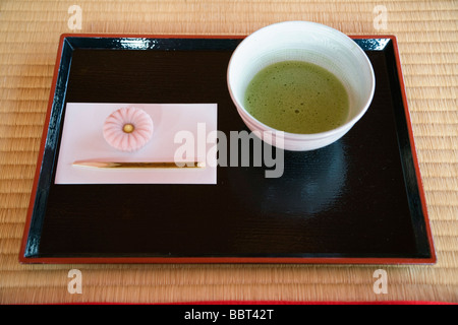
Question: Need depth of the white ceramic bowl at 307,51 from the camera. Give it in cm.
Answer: Approximately 46.5cm.

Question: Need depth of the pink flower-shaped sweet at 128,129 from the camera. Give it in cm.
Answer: Approximately 46.2cm.

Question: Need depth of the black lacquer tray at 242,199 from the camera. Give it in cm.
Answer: Approximately 45.3cm.

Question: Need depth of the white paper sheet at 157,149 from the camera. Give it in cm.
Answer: Approximately 47.1cm.

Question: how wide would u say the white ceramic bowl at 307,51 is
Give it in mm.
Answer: Approximately 128mm.

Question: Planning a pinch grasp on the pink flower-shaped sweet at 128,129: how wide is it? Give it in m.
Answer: Approximately 0.044m.

